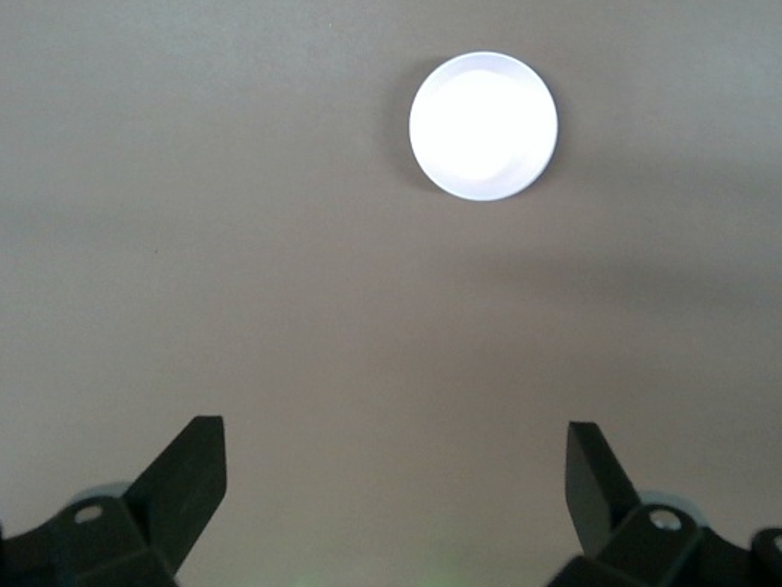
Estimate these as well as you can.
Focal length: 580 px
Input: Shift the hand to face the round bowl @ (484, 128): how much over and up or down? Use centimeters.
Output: That's 5.5 centimetres right and 12.6 centimetres up.
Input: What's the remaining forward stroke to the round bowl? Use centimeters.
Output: 35.7 centimetres forward.
